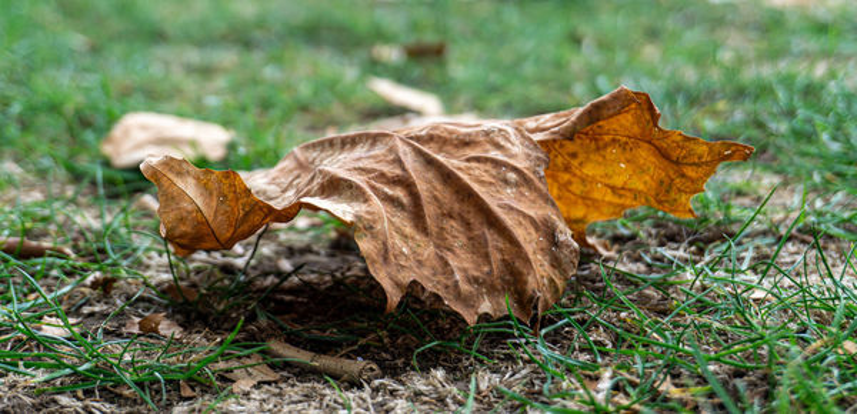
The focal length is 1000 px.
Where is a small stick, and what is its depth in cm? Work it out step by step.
Pixel: (326, 363)
Edges: (269, 349), (380, 376)
Apparent size = sqrt((380 - 269)^2 + (376 - 349)^2) = 114 px
Physical size: about 3.0 cm
Depth = focal length * physical size / apparent size = 1000 * 3.0 / 114 = 26.3 cm
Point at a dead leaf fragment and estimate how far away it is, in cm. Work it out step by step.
Pixel: (457, 199)
Edges: (162, 220), (749, 152)
Apparent size = sqrt((749 - 162)^2 + (220 - 152)^2) = 591 px
Physical size: about 15.8 cm
Depth = focal length * physical size / apparent size = 1000 * 15.8 / 591 = 26.7 cm
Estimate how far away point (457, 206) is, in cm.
26.4
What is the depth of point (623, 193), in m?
0.300
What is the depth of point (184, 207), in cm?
26.2
